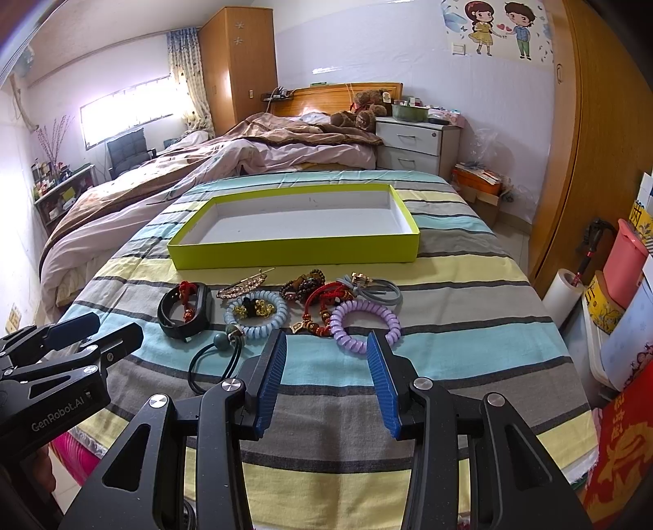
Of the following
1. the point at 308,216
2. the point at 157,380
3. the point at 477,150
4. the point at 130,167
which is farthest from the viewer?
the point at 130,167

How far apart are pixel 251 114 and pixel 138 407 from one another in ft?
8.75

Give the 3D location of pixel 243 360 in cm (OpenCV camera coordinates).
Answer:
(-6.0, 6.4, 17.1)

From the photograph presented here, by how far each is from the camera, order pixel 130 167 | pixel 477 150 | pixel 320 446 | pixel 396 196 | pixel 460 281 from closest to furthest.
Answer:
1. pixel 320 446
2. pixel 460 281
3. pixel 396 196
4. pixel 477 150
5. pixel 130 167

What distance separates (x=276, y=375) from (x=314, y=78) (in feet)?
8.27

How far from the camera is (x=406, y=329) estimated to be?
185mm

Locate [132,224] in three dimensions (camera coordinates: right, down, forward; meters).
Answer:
(-0.577, -0.147, 0.581)

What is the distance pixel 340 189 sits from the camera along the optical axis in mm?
355

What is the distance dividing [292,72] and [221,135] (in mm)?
1026

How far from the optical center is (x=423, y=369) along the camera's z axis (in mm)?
155

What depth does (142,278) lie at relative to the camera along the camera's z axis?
10.07 inches

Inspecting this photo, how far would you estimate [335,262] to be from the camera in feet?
0.83

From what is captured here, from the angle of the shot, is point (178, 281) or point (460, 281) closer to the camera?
point (460, 281)

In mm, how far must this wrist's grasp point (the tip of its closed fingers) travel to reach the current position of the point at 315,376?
43

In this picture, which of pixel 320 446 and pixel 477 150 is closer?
pixel 320 446

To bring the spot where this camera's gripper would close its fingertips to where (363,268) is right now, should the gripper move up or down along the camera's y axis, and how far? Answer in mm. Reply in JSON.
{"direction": "up", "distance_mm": 41}

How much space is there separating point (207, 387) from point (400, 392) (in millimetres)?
140

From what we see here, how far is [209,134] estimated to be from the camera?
2.33 metres

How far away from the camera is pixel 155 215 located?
2.091ft

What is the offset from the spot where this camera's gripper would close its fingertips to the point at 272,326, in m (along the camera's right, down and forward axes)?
(-0.041, 0.004, 0.059)

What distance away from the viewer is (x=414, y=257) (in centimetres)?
24.8

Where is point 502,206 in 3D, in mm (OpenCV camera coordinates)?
(1159, -438, 1293)

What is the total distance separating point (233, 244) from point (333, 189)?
7.19 inches

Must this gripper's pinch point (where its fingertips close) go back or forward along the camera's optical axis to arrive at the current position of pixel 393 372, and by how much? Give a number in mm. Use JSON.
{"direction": "back", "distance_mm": 46}

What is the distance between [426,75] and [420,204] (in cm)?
158.2

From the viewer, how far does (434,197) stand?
0.39 meters

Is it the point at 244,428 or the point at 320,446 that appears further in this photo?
the point at 320,446
